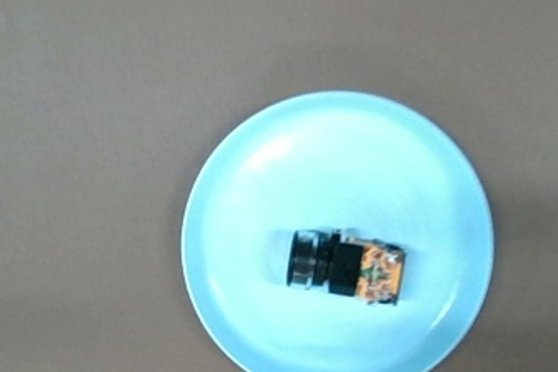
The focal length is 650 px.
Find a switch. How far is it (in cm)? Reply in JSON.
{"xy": [350, 267], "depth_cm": 37.6}
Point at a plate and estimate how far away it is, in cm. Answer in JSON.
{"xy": [272, 192], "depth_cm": 39.3}
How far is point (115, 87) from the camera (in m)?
0.397
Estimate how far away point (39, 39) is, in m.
0.396
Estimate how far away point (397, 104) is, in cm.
37.6
